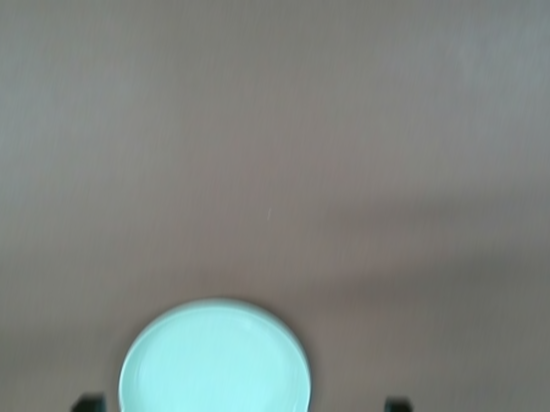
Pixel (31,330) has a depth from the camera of 19.1 inches.
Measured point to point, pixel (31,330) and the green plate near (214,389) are 7.9 inches apart.
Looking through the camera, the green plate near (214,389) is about 19.7 inches away.
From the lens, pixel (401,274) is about 19.7 inches away.
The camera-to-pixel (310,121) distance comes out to 18.6 inches.
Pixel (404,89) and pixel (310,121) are 3.9 inches apart.
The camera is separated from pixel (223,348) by 19.5 inches.
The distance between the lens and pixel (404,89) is 18.6 inches.
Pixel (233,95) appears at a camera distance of 18.3 inches.
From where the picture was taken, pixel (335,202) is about 19.1 inches away.
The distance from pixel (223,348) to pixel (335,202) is 7.6 inches.
